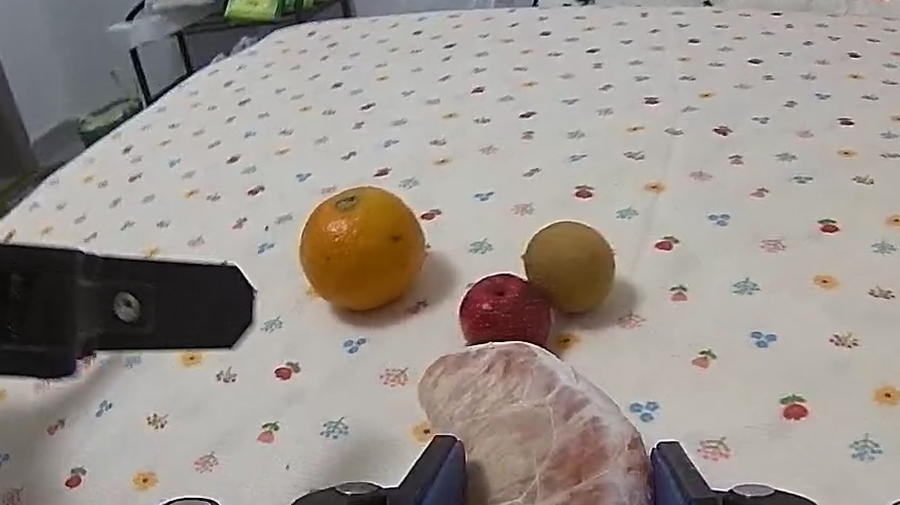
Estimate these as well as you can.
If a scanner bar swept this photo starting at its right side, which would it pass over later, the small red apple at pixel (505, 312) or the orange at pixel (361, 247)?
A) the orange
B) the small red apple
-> A)
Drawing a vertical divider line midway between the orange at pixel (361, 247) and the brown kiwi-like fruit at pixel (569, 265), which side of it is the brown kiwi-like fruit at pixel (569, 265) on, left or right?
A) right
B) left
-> A)
